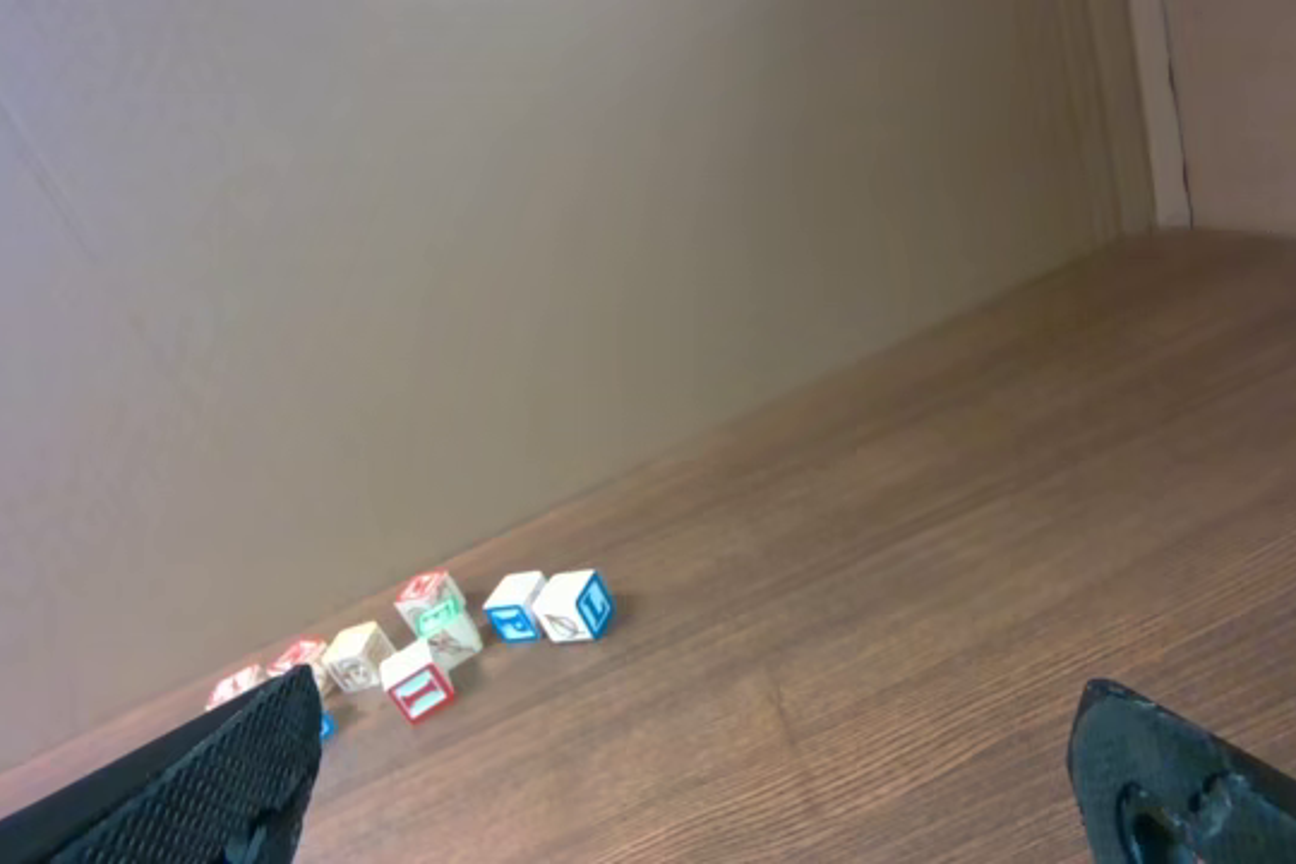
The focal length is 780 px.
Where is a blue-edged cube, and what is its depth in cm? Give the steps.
Location: (507, 608)
Opposite edges: (516, 574), (516, 642)
Size in the image = 642 - 574 = 68 px
Actual size ≈ 4.1 cm
Depth = focal length · actual size / size in the image = 780 · 4.1 / 68 = 47.0 cm
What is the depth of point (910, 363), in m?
0.617
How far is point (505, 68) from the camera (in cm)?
53.6
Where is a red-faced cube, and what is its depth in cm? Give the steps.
Location: (418, 685)
Opposite edges: (401, 652), (434, 711)
Size in the image = √((434 - 401)² + (711 - 652)²) = 68 px
Actual size ≈ 3.9 cm
Depth = focal length · actual size / size in the image = 780 · 3.9 / 68 = 44.7 cm
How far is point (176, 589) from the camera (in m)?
0.596
